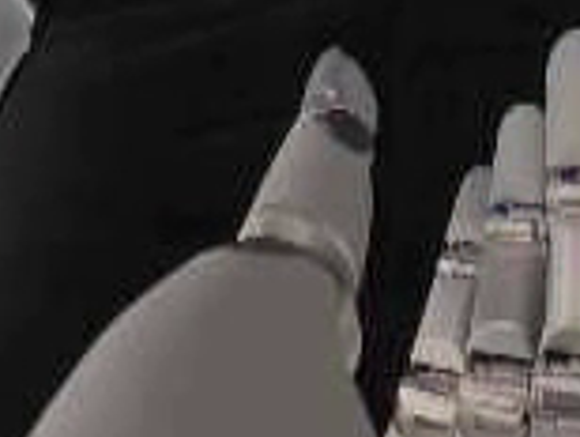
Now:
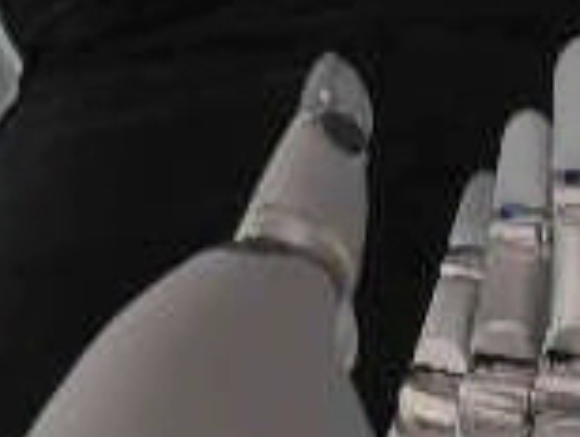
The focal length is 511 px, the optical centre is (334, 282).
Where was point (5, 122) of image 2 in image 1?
[20, 69]
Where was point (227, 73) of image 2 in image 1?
[242, 6]
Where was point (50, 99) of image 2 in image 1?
[64, 44]
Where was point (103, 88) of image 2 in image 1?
[118, 30]
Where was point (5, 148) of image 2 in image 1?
[22, 98]
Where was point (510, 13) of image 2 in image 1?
out of view
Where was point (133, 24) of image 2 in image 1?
out of view
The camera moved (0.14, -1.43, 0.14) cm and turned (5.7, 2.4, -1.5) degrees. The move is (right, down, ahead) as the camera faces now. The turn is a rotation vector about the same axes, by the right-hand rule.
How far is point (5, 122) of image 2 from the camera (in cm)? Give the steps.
In image 1: (20, 69)
Lens distortion: too large to triangulate
Depth by eye ≈ 136.7 cm
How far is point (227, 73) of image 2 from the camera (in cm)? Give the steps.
In image 1: (242, 6)
Lens distortion: too large to triangulate
Depth by eye ≈ 117.1 cm
